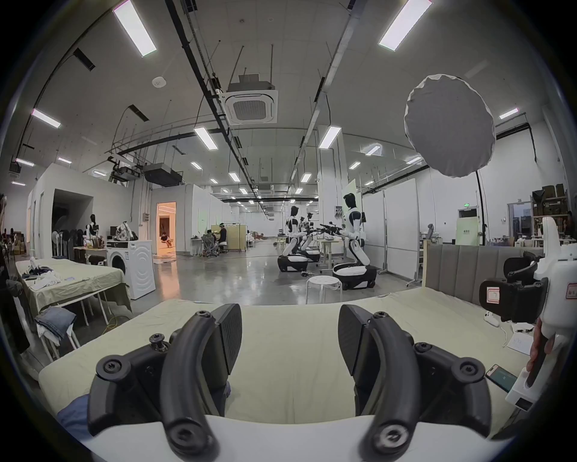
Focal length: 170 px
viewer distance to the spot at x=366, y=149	7.2 m
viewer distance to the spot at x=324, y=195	6.3 m
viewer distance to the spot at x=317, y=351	0.6 m
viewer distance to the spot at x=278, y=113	5.1 m
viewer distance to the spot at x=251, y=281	3.3 m
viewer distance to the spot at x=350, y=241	2.7 m
